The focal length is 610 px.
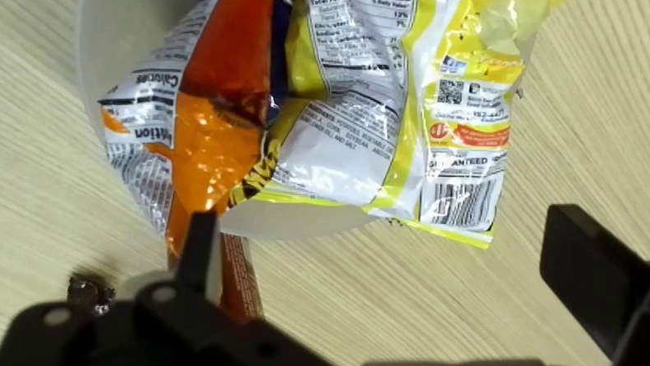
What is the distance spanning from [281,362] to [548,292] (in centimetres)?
49.7

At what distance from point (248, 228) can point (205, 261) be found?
21.3 cm

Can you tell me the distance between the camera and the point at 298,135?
24.9cm

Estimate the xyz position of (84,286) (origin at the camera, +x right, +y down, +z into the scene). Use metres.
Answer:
(-0.165, 0.071, 0.402)

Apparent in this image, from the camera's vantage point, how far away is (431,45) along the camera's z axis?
0.246 meters

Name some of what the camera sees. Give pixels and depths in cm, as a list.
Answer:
- yellow chip bag [363,39]: 24.4 cm

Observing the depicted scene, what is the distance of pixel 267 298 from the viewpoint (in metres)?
0.465

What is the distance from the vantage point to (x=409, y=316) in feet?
1.700

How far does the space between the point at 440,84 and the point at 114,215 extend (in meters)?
0.231

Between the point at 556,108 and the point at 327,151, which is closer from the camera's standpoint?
the point at 327,151

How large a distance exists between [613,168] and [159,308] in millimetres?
430

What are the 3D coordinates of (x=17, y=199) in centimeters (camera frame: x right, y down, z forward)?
(-18.9, 1.0, 35.6)

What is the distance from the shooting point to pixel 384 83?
0.255m

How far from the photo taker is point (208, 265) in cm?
12.7

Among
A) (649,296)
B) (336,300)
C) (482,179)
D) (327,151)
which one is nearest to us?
(649,296)

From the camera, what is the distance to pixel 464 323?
1.778 ft

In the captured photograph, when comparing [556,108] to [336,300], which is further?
[336,300]

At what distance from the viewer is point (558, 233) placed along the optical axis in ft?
0.525
